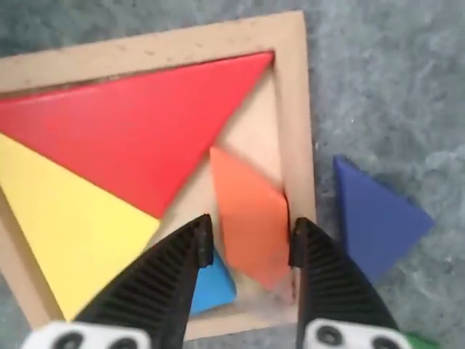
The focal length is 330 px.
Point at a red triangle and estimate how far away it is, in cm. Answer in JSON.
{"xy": [137, 138], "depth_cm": 11.9}
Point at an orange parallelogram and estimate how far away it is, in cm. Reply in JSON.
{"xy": [251, 210], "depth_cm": 13.2}
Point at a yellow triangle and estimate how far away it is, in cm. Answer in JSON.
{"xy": [73, 233], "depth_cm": 13.5}
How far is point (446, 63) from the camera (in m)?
0.116
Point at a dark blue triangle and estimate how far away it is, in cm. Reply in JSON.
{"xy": [374, 218], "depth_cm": 13.1}
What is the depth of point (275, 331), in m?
0.162
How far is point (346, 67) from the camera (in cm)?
11.6
